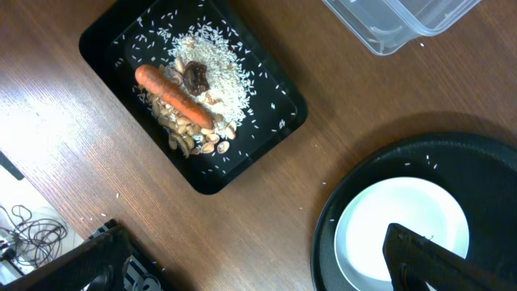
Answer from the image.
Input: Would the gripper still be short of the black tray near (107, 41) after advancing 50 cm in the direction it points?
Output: nope
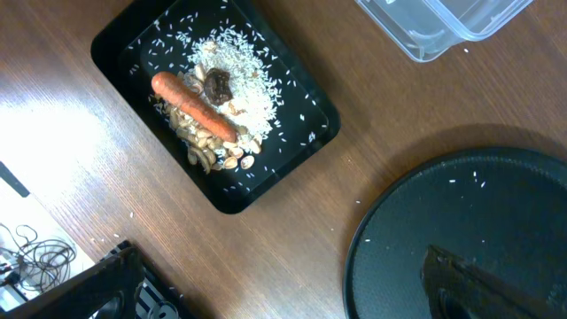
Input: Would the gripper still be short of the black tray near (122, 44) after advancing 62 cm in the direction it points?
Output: nope
